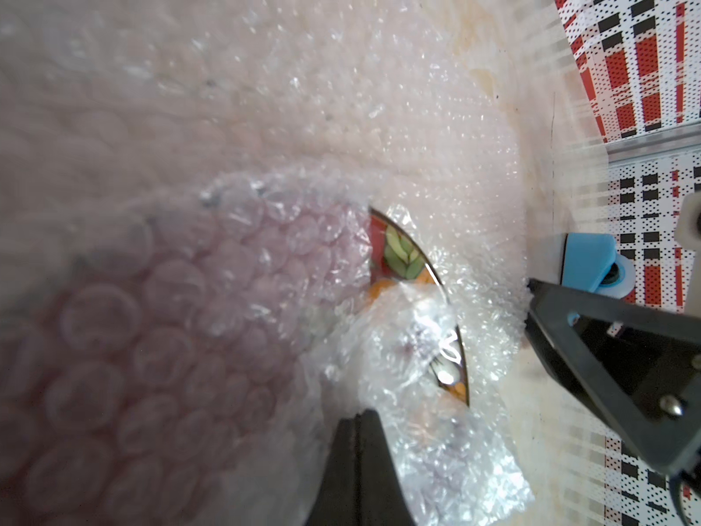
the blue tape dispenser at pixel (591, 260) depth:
0.309 m
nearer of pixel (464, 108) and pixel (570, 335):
pixel (570, 335)
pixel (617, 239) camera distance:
0.591 m
